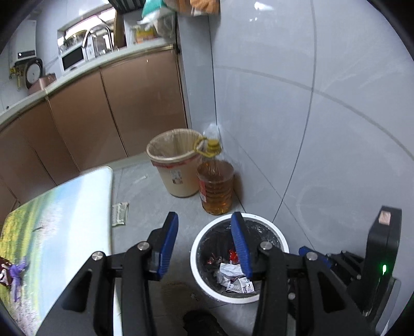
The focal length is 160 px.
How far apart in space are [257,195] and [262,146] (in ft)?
0.642

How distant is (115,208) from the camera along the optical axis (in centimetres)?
79.2

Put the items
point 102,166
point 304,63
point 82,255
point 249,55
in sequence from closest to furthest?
point 82,255
point 304,63
point 249,55
point 102,166

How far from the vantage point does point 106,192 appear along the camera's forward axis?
0.835ft

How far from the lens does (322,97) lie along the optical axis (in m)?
0.194

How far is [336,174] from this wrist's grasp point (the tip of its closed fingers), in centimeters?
24.5

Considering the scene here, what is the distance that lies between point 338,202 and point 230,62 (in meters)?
0.545

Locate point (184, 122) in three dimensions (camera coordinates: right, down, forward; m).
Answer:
(-0.135, -0.333, 0.994)

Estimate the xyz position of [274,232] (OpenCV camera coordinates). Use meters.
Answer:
(0.188, 0.158, 0.380)

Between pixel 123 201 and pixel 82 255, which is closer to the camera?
pixel 82 255

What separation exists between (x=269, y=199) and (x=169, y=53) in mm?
876

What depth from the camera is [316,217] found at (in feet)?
0.900

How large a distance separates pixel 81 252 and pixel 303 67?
0.490 metres

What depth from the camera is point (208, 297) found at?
1.489ft

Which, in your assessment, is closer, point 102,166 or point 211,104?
point 211,104

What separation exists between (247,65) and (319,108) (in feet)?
0.924

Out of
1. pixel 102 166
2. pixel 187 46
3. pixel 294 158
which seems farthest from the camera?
pixel 102 166

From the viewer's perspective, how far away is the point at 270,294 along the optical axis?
46 mm

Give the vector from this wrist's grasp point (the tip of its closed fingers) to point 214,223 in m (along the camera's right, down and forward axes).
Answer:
(0.025, 0.100, 0.284)

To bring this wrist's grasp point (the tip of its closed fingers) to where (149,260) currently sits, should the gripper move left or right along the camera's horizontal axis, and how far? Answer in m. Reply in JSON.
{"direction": "left", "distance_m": 0.029}

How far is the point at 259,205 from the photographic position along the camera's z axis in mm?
568

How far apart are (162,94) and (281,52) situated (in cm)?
75.5

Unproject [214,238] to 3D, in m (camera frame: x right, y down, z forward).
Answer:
(0.029, 0.186, 0.428)

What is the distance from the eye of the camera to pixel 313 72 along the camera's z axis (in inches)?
7.32

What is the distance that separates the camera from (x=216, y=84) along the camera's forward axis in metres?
0.674

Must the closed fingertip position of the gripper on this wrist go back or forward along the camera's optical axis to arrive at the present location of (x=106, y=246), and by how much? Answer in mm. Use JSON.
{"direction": "forward", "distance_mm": 46}

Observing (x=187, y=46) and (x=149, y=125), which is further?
(x=149, y=125)
